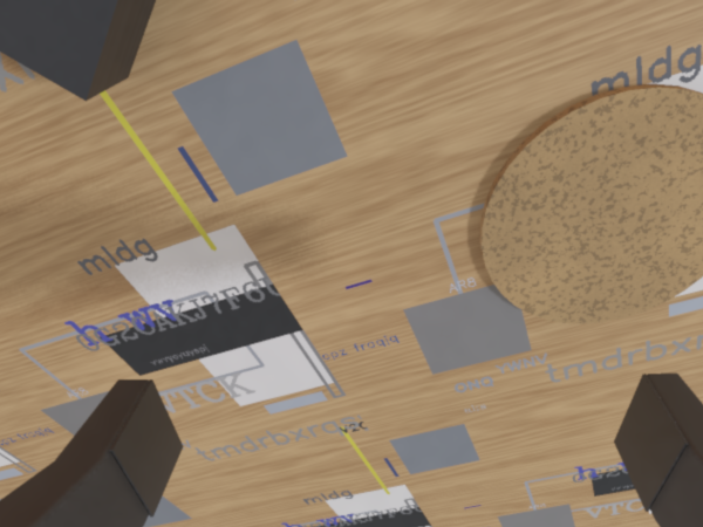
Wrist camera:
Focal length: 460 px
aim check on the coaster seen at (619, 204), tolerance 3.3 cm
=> no
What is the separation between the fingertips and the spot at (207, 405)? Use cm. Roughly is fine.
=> 15
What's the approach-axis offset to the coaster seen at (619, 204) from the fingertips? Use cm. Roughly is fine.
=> 7
